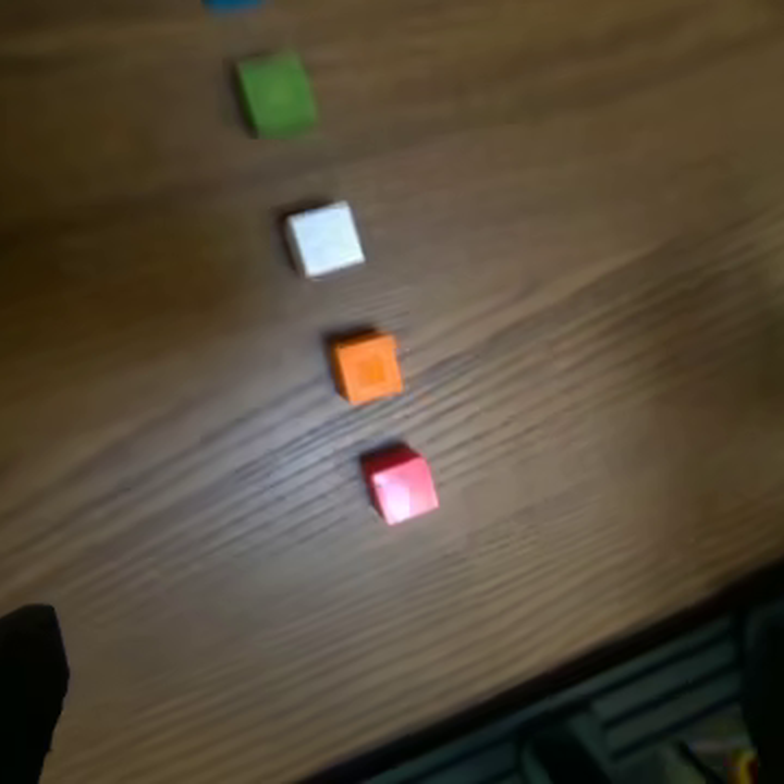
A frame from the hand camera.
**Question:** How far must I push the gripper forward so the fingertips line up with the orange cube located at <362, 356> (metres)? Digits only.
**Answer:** 0.214

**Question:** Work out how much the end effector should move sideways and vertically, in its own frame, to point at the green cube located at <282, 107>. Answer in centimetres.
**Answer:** 6.3 to the left and 4.9 up

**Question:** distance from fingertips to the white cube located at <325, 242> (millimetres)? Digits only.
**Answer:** 239

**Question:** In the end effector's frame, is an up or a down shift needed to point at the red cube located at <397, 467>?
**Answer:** down

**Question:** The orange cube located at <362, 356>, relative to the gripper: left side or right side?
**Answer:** left

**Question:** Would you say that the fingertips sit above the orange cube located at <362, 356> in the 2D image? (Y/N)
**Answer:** N.

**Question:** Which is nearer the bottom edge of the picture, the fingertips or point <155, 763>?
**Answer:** Point <155, 763>.

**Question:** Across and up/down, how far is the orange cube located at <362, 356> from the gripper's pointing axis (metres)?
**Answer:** 0.028 to the left and 0.050 down

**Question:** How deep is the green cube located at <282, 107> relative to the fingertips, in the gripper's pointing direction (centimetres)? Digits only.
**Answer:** 24.3

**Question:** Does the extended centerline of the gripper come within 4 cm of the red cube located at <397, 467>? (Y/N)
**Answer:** N.

